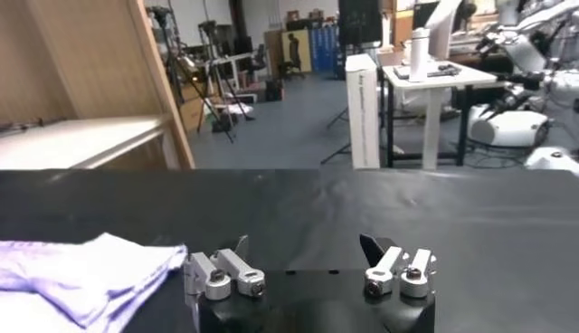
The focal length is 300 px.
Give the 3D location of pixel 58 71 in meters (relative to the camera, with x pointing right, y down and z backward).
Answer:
(-1.241, -0.531, -1.572)

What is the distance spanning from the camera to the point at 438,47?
82.95 inches

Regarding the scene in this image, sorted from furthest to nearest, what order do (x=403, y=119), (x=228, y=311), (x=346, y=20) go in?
(x=403, y=119) > (x=346, y=20) > (x=228, y=311)

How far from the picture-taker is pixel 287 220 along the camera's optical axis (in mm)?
451

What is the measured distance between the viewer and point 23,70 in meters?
1.632

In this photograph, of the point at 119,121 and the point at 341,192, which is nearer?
the point at 341,192

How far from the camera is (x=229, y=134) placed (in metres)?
3.680

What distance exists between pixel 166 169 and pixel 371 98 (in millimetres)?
830

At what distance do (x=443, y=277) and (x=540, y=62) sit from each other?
2.678 meters

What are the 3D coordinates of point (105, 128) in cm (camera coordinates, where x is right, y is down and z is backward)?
(-77.5, -17.8, -123.3)

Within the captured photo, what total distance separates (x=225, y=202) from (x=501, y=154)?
8.065ft

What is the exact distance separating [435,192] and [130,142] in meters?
1.061

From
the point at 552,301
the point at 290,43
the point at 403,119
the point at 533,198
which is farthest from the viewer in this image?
the point at 290,43

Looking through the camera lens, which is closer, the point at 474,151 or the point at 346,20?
the point at 346,20

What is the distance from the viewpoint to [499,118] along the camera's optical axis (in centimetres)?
228.9

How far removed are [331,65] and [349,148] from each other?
4.058 m

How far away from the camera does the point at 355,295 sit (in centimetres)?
14.2

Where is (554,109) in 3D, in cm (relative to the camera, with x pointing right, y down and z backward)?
(253.6, -59.5, -284.4)

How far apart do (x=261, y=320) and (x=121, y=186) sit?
62.0cm

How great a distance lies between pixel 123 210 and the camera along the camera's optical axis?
542mm

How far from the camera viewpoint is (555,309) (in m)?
0.271

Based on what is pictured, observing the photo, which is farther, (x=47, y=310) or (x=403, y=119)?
(x=403, y=119)

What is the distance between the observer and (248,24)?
5.737m
